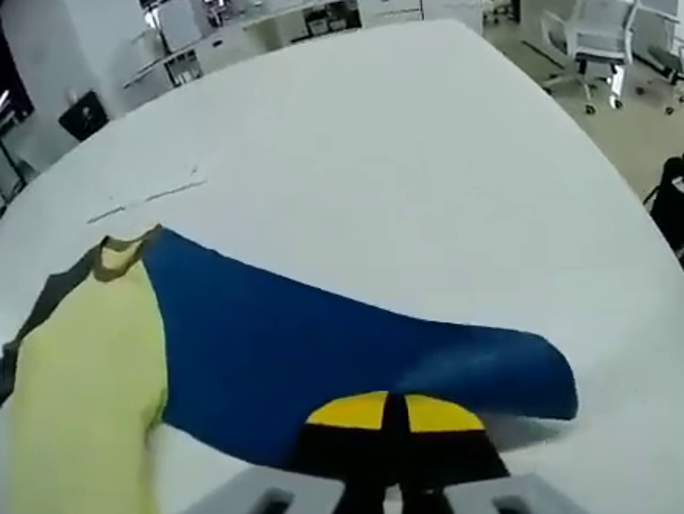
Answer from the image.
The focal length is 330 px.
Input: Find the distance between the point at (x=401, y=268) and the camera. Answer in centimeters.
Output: approx. 23.3 cm
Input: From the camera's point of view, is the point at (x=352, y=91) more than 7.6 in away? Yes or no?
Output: yes
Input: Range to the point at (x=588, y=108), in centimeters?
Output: approx. 144.9 cm
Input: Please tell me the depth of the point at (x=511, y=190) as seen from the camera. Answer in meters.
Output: approx. 0.251 m
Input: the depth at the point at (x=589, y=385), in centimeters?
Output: approx. 14.1 cm
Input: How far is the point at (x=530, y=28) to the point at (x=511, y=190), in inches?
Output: approx. 124.8 in
